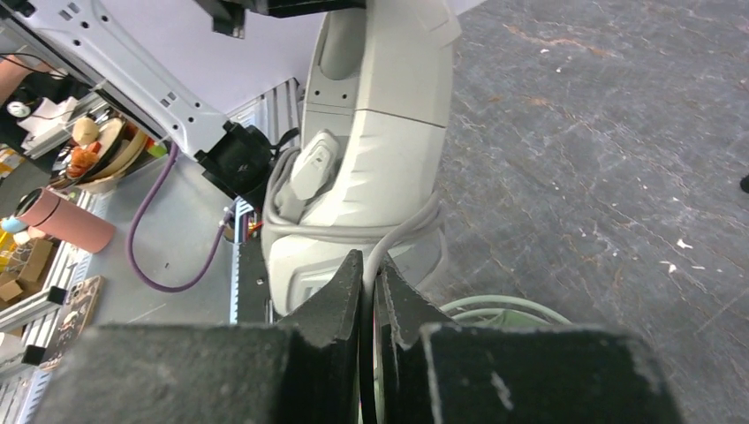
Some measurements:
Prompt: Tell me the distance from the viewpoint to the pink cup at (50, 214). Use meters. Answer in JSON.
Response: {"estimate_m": 0.640}

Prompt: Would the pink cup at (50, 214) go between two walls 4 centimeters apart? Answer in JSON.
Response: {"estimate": false}

